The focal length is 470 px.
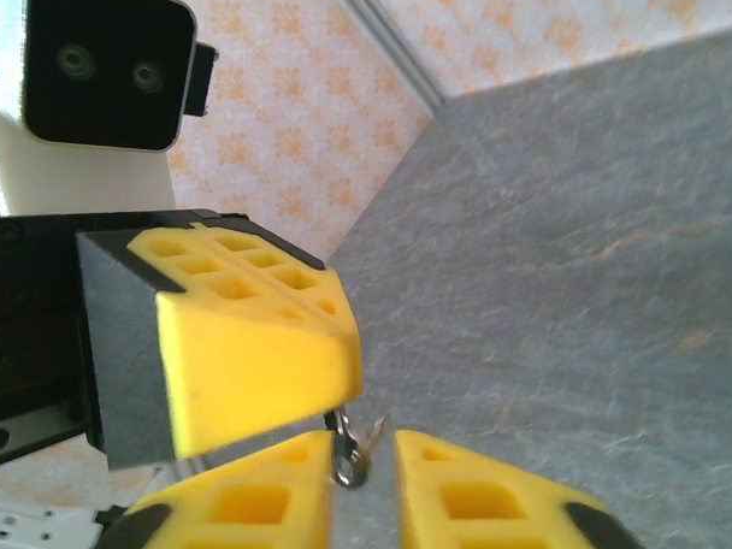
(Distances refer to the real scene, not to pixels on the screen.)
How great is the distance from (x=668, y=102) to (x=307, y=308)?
20.02 inches

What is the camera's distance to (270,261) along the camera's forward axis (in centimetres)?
12.5

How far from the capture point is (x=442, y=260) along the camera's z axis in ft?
1.841

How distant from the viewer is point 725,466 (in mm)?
264

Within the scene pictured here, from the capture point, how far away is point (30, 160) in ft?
0.417

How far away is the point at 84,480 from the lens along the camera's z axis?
0.688 meters

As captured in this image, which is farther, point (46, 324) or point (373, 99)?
point (373, 99)

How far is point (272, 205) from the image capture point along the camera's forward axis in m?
0.772

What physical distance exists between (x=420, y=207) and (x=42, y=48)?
585 mm

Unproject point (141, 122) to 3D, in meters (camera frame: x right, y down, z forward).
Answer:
(-0.064, -0.043, 0.133)

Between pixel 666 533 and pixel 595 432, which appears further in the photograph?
pixel 595 432

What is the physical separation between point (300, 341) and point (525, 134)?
0.586m

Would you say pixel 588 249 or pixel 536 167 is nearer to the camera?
pixel 588 249

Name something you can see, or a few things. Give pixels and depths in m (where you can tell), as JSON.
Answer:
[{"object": "key", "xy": [354, 456]}, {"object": "table", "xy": [576, 267], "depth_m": 0.419}]

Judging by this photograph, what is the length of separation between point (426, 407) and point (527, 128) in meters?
0.387

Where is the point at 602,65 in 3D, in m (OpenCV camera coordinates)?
(0.292, -0.258, 0.578)

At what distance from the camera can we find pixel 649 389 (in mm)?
315

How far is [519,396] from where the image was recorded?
379 millimetres
